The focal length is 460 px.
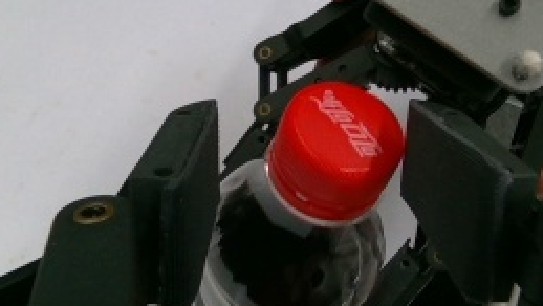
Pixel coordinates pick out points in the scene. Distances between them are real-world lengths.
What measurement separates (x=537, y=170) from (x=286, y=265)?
0.084 metres

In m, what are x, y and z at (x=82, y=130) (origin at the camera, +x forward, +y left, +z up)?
(0.310, 0.127, 0.015)

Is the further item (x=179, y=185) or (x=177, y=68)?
(x=177, y=68)

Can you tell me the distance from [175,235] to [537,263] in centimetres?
6.0

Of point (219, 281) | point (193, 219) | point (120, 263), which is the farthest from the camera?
point (219, 281)

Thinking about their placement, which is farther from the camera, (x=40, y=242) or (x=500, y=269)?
(x=40, y=242)

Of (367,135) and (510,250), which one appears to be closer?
(510,250)

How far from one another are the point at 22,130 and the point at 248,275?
0.233 metres

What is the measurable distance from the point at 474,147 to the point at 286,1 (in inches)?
13.58

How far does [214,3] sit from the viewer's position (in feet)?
1.269

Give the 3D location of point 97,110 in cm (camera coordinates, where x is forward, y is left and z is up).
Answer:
(32.0, 12.2, 3.0)

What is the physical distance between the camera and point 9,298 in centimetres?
7.0

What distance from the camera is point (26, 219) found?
0.276 m

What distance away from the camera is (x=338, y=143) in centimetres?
10.5

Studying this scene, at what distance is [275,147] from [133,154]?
0.672 feet

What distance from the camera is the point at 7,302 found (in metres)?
0.070

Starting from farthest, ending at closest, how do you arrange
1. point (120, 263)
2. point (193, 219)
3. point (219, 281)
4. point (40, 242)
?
1. point (40, 242)
2. point (219, 281)
3. point (193, 219)
4. point (120, 263)

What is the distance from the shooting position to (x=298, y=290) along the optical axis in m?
0.140

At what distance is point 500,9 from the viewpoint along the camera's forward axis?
0.100m

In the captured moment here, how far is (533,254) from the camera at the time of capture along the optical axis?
0.244ft

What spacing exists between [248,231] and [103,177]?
0.610 ft

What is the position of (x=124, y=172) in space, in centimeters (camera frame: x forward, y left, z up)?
(29.9, 9.5, -1.3)

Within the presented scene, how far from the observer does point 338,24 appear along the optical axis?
164 millimetres
